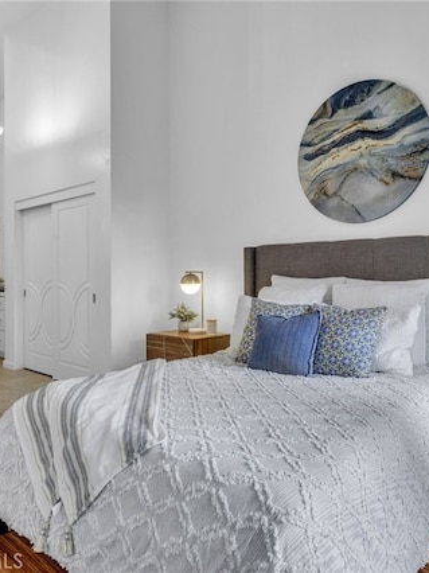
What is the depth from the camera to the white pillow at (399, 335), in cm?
230.7
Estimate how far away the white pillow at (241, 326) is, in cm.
284.4
